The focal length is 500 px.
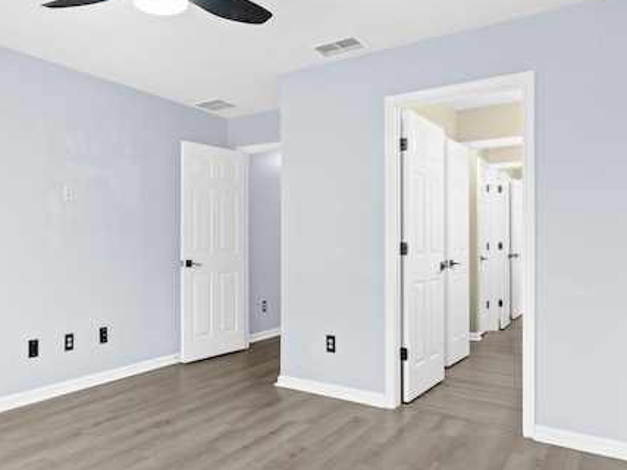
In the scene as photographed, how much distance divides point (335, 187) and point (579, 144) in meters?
1.54

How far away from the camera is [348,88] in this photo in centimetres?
375

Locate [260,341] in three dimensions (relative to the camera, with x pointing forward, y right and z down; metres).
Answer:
(5.76, -0.63, 1.25)

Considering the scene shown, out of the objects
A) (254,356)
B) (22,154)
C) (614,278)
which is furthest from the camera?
(254,356)

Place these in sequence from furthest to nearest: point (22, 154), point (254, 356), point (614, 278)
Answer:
point (254, 356), point (22, 154), point (614, 278)

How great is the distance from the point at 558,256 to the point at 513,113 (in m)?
2.99

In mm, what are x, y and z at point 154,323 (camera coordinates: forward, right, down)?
(4462, -1480, 827)

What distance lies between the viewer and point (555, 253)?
3.00m

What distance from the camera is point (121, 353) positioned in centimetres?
412

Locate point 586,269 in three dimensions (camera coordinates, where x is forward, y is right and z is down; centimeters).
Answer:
(293, 148, 19)

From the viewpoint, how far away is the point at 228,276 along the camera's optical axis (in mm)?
5058

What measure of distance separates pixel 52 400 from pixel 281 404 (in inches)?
67.2

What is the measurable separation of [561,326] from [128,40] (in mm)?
3215

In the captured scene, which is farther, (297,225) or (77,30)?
(297,225)

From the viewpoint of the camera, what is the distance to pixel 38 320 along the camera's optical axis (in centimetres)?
348

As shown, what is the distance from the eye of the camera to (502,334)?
6.50 metres

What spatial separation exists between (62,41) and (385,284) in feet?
9.11

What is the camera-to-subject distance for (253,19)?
2.26 meters

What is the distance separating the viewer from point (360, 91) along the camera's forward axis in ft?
12.2

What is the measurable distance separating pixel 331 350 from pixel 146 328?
1.76 m

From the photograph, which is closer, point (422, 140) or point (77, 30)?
point (77, 30)

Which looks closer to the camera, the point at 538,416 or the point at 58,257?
the point at 538,416

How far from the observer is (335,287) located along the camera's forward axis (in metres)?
3.76
